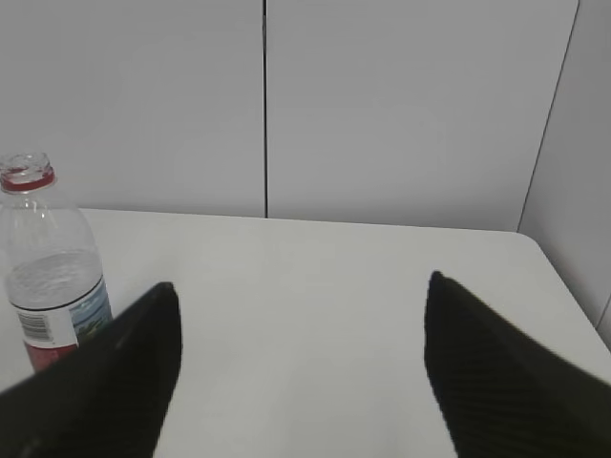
1. How big is the depth gap between the surface at [231, 412] and the bottle at [47, 268]? Use millimeters. A rough figure will do. If something is missing from the image, reply "none".
approx. 80mm
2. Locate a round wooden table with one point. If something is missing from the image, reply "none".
none
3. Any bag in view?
no
